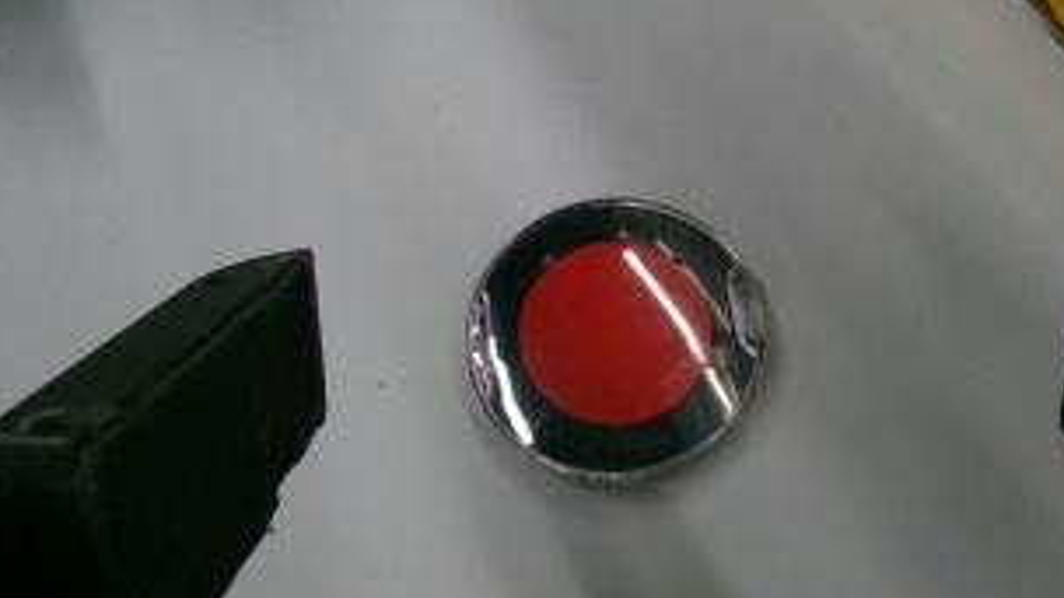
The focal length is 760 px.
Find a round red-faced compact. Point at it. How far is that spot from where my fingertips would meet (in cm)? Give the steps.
Where the fingertips would meet: at (674, 260), depth: about 11.2 cm
Round red-faced compact: at (617, 305), depth: about 16.2 cm
Forward = object depth - fingertip depth = 16.2 - 11.2 = 5.0 cm
Right of the fingertips: about -0.8 cm
Down from the fingertips: about 1.2 cm
Straight-line distance = sqrt(forward^2 + right^2 + down^2) = sqrt(5.0^2 + (-0.8)^2 + 1.2^2) = 5.2 cm
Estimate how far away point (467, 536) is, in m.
0.15
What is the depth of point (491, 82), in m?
0.20
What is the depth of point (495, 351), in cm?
15.8
